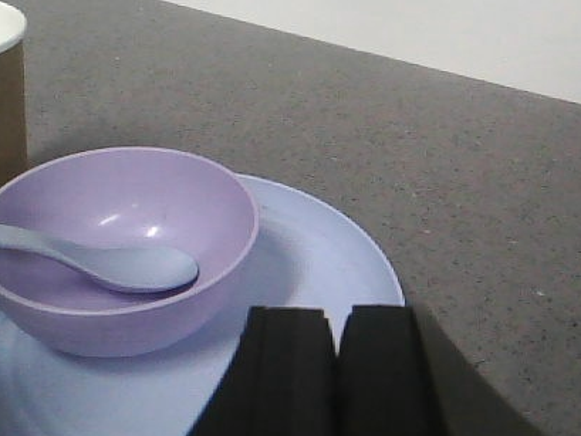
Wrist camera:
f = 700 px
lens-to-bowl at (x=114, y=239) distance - 415 millimetres
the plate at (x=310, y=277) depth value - 401 millimetres
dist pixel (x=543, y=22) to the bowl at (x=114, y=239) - 431 millimetres
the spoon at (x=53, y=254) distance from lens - 349 millimetres
